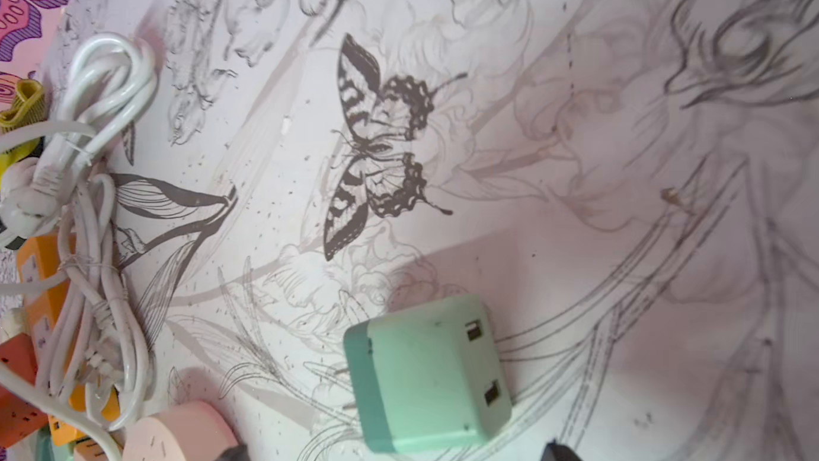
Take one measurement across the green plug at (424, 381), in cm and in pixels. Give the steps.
Actual span ~ 5.0 cm
Edges: (354, 399), (502, 362)
Span in the image = sqrt((502 - 354)**2 + (399 - 362)**2) = 153 px
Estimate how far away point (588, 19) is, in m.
0.117
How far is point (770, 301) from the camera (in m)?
0.094
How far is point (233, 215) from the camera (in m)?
0.227
